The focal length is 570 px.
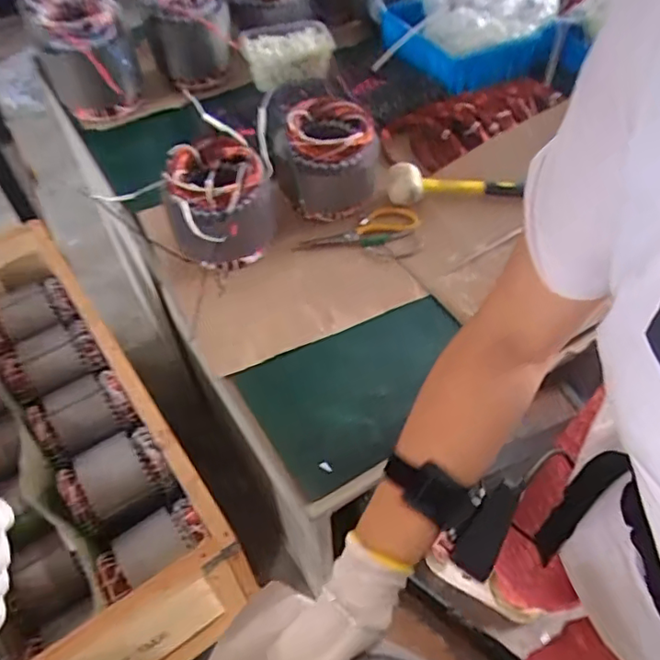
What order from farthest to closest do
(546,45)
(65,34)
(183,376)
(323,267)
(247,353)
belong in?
(183,376) > (546,45) > (65,34) > (323,267) > (247,353)

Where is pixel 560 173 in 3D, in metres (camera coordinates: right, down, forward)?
(0.133, -0.090, 0.331)

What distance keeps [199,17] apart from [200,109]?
0.43 meters

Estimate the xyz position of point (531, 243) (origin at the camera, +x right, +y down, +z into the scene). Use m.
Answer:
(0.127, -0.054, 0.361)

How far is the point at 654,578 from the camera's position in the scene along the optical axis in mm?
368

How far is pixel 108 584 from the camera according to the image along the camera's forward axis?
0.93 metres

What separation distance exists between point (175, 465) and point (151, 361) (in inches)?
30.08

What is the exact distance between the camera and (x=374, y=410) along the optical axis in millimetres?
702

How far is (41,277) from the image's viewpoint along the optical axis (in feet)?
4.46

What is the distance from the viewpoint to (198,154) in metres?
0.80

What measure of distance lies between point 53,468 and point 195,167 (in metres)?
0.66

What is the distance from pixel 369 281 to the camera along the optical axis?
2.740 ft

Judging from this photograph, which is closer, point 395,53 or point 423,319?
point 423,319

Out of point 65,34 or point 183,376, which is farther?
point 183,376

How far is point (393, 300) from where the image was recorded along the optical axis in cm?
81.5

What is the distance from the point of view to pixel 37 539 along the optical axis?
112.2 cm

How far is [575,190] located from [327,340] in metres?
0.48

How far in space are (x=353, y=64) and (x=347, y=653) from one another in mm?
1066

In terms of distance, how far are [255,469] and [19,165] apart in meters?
1.40

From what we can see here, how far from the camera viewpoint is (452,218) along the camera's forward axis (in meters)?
0.90

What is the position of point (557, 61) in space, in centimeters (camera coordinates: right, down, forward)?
(44.1, -52.1, 111.3)

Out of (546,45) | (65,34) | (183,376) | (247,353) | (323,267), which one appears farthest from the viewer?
(183,376)
